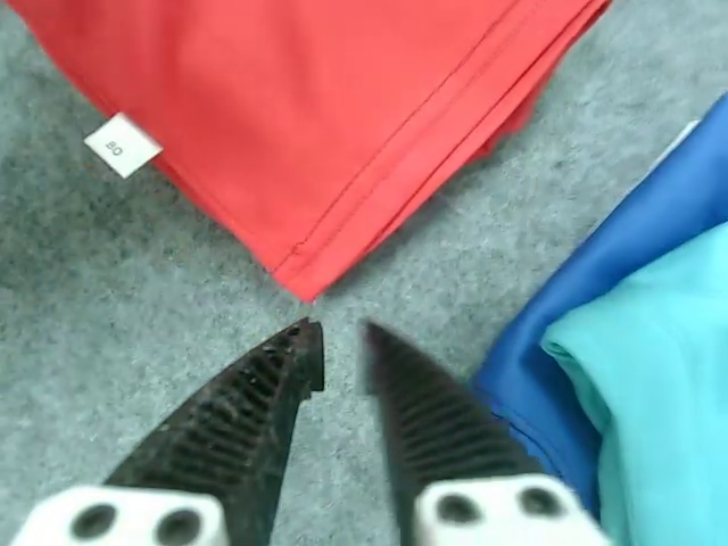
Depth-wise, which is further back, the point at x=313, y=309 or the point at x=441, y=408?

point at x=313, y=309

Depth-wise, which is further back, the point at x=432, y=444 or the red shirt located at x=303, y=283?

red shirt located at x=303, y=283

Depth-wise, which is further back, the point at x=387, y=337 or the point at x=134, y=325?

point at x=134, y=325

Depth-wise, which is further back, the blue shirt located at x=603, y=258 or the point at x=405, y=485?

blue shirt located at x=603, y=258

Give the depth of the point at x=456, y=291 relative to the camera. Measure in cm. Leave out the unit.

20.0

